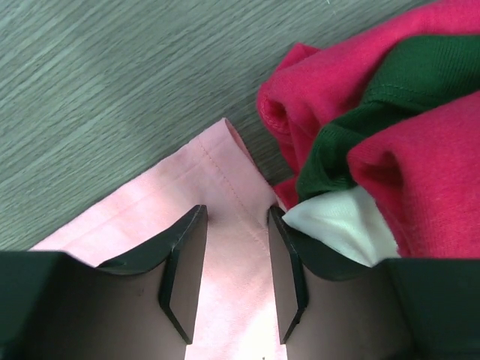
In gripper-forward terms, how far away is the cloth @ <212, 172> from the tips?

To be level with the cloth @ <212, 172>, the gripper must still advance 1.8 cm.

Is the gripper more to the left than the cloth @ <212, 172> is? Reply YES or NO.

NO

